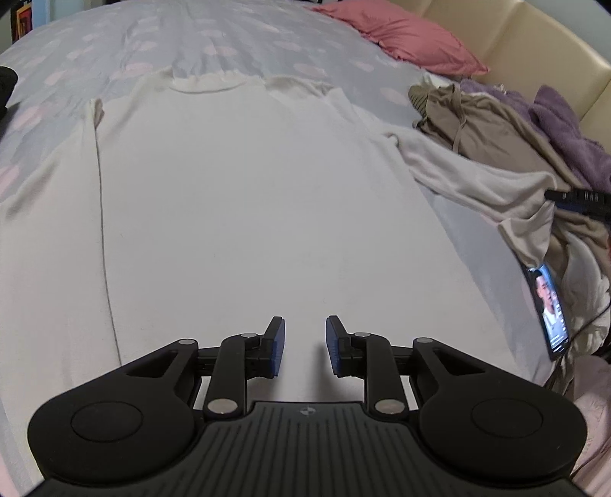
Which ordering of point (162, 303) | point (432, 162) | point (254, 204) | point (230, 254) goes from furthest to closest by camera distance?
1. point (432, 162)
2. point (254, 204)
3. point (230, 254)
4. point (162, 303)

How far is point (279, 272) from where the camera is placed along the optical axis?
0.717ft

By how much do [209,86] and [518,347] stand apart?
1.714ft

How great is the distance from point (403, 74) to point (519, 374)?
2.359 feet

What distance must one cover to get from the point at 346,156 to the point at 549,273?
0.378m

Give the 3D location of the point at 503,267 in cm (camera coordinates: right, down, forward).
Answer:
(26.2, 1.5, 31.6)

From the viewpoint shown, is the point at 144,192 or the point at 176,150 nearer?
the point at 144,192

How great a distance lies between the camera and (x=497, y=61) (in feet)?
2.442

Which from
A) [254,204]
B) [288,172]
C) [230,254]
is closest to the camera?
[230,254]

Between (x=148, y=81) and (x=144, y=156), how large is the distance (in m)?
0.137

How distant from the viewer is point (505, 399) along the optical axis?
5.1 cm

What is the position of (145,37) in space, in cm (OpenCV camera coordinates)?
(-36.0, -48.6, 41.7)

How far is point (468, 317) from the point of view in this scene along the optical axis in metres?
0.249

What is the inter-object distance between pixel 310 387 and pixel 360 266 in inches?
4.41

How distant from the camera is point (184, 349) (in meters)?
0.087

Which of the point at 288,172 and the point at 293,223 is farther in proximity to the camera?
the point at 288,172

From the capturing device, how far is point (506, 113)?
0.394m

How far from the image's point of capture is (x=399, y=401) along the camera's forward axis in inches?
2.45

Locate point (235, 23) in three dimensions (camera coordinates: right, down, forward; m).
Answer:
(-0.190, -0.615, 0.556)

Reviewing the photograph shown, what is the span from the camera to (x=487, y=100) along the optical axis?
41.2 cm

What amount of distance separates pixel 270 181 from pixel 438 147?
0.250 metres

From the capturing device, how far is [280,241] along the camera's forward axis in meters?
0.233

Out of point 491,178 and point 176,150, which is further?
point 491,178
